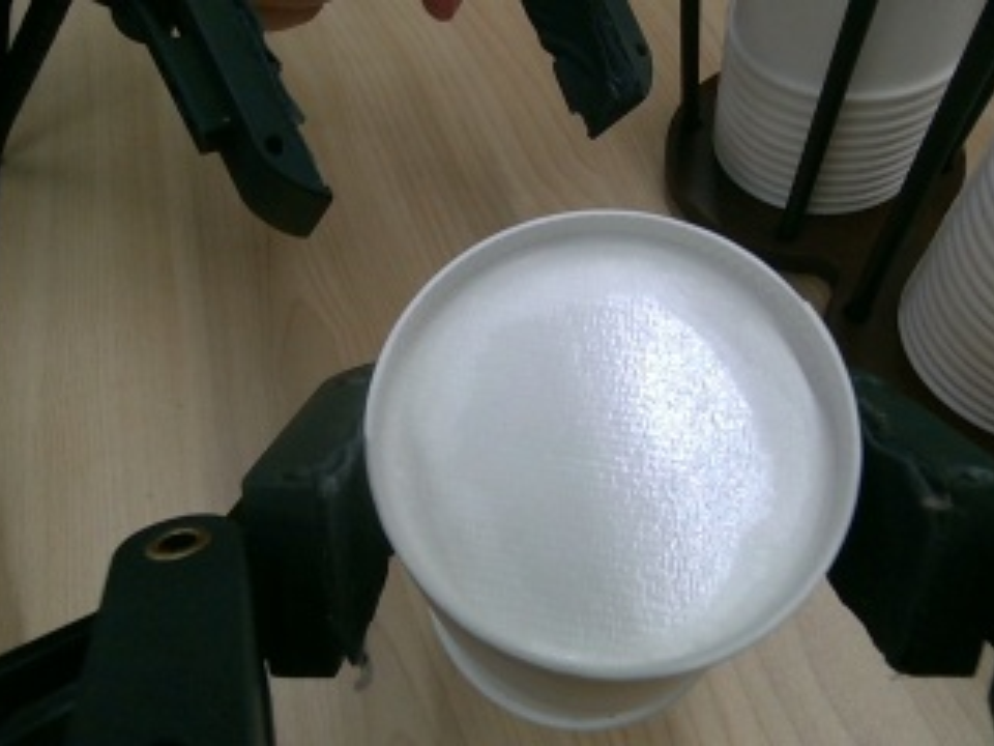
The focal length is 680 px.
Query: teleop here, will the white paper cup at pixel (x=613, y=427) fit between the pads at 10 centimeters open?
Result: yes
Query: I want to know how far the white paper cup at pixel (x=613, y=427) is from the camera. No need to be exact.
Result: around 8 centimeters
